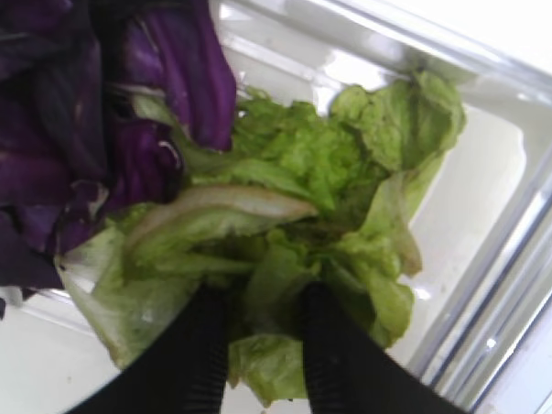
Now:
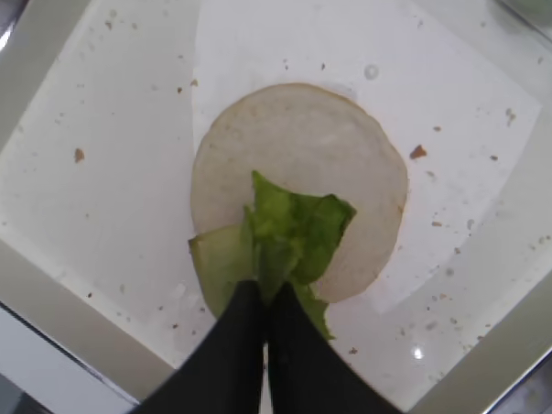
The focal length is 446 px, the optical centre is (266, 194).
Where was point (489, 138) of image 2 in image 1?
out of view
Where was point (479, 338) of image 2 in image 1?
out of view
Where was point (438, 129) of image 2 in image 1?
out of view
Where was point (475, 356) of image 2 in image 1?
out of view
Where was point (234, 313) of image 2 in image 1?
on the gripper
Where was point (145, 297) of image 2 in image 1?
out of view
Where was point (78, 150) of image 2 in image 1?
out of view
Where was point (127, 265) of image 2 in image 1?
out of view
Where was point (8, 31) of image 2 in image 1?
out of view
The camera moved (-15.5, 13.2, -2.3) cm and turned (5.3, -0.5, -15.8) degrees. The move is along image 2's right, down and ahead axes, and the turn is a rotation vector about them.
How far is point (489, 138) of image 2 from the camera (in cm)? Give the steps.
In image 1: out of view, so can't triangulate
Depth by eye ≈ 19.2 cm
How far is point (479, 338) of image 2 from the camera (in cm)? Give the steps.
In image 1: out of view, so can't triangulate
Depth by eye ≈ 21.0 cm
